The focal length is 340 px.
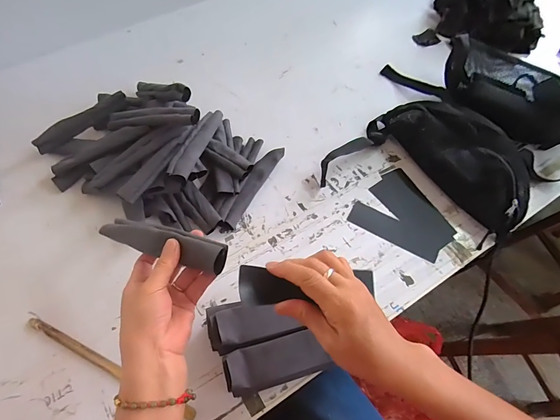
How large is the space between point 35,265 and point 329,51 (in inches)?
30.17

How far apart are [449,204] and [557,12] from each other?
757 millimetres

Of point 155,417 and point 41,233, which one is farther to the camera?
point 41,233

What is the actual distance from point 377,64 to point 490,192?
397 millimetres

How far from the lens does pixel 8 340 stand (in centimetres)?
43.5

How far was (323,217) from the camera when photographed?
23.07 inches

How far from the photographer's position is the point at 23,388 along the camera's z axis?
0.41m

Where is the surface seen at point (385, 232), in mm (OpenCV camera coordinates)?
(174, 38, 584)

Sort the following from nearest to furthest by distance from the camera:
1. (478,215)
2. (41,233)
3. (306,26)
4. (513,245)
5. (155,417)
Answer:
1. (155,417)
2. (41,233)
3. (478,215)
4. (306,26)
5. (513,245)

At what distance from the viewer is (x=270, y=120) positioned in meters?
0.69

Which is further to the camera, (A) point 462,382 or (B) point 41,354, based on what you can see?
(B) point 41,354

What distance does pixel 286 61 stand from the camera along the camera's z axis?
2.567 feet

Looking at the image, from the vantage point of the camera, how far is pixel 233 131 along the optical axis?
2.152 ft

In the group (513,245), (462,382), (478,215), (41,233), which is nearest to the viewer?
(462,382)

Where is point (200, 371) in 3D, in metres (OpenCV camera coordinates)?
(-0.109, 0.220, 0.447)

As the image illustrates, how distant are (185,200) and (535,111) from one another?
0.68m

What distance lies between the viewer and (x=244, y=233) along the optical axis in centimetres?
55.6

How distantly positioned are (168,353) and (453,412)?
24.9 centimetres

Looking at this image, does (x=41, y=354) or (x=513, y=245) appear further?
(x=513, y=245)

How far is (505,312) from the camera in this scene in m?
1.33

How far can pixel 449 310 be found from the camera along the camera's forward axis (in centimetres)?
135.0

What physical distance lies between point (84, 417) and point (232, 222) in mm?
331

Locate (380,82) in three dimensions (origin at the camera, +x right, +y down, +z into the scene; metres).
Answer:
(0.214, -0.278, 0.762)
